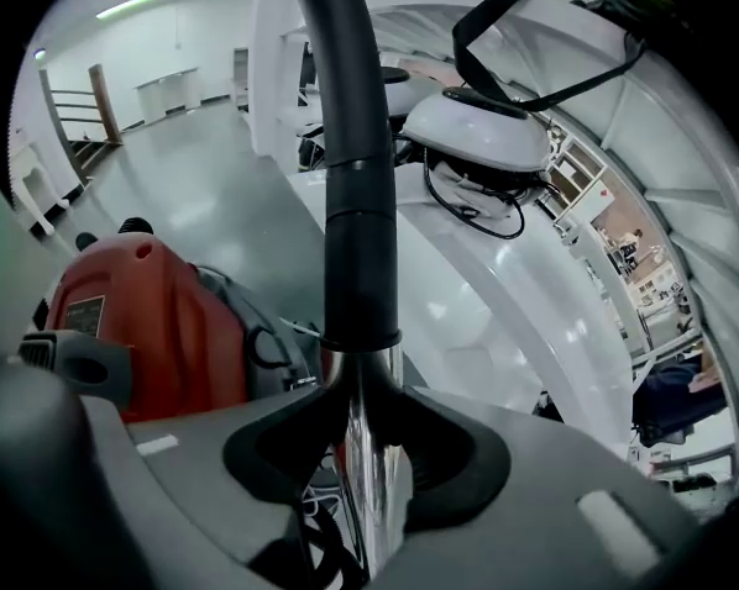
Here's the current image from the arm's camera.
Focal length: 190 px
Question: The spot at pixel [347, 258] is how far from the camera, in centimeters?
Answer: 7.8 cm

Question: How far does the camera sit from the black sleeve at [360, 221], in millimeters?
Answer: 76 mm

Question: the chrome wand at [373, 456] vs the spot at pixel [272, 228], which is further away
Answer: The spot at pixel [272, 228]

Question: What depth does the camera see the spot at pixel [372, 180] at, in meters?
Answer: 0.075 m

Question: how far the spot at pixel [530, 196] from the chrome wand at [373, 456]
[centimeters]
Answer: 54.7 cm

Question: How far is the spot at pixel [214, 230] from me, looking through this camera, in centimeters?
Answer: 58.8 cm

